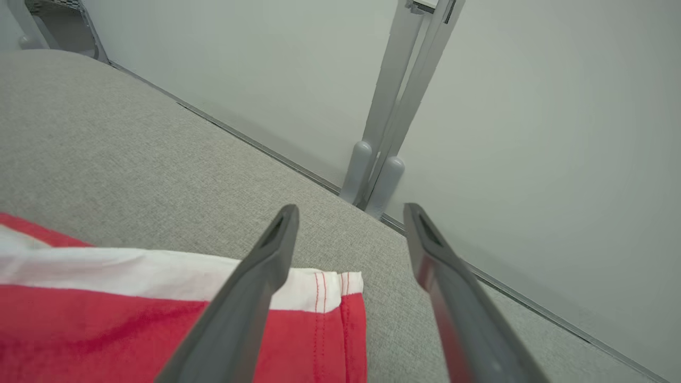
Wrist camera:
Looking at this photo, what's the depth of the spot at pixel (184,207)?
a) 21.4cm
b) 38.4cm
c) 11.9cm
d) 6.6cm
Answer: a)
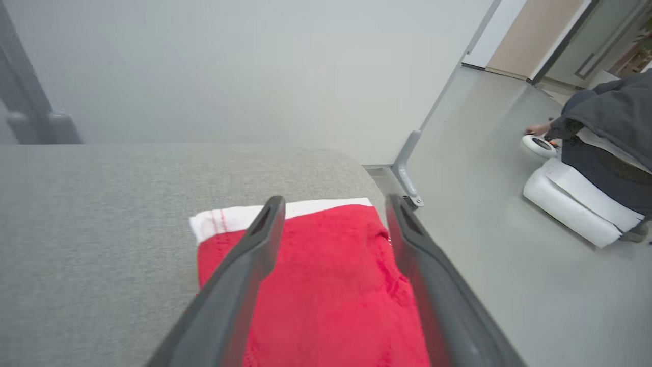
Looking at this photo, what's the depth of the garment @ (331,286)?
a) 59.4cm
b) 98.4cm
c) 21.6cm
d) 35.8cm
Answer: c)
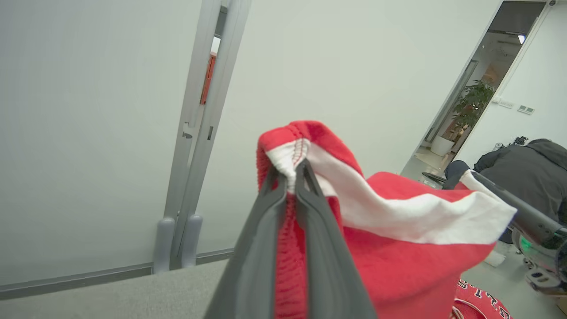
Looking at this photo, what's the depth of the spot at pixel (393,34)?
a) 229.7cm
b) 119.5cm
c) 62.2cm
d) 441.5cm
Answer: c)
